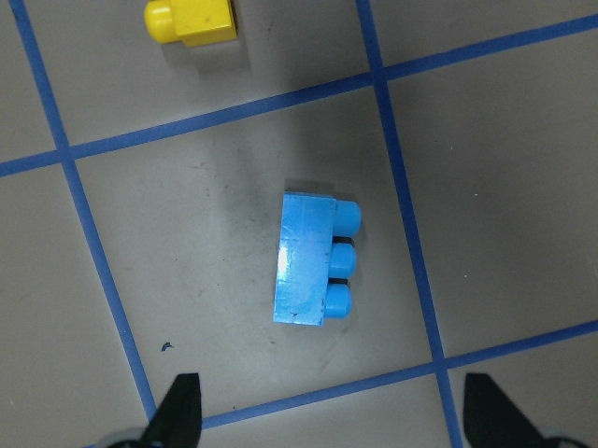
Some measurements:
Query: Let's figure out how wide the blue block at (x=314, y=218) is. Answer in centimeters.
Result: 5.6 centimeters
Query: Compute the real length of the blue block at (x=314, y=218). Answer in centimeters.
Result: 9.4 centimeters
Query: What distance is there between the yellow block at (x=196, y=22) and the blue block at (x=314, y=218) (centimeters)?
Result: 15.1 centimeters
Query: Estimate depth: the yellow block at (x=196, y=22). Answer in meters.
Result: 0.281 meters
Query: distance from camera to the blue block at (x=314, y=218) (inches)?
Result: 12.0 inches
